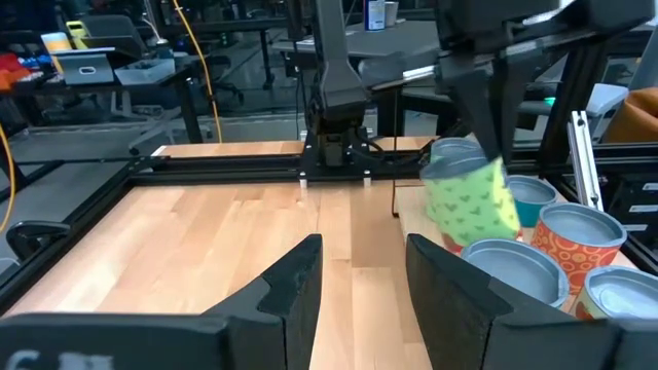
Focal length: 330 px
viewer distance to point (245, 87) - 3.56 m
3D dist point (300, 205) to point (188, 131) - 1.85 m
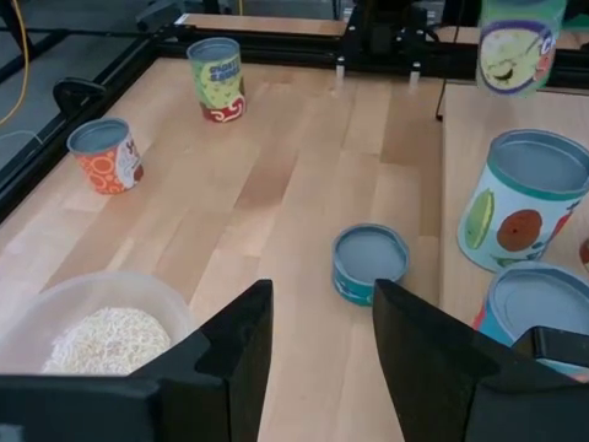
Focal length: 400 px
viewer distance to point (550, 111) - 0.44 m
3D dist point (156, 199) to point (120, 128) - 0.09 m
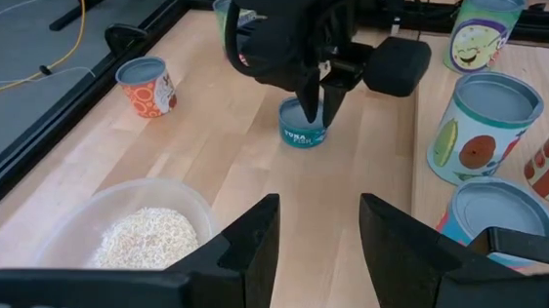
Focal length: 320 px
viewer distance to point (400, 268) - 0.07 m
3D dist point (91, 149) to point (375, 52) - 0.37 m
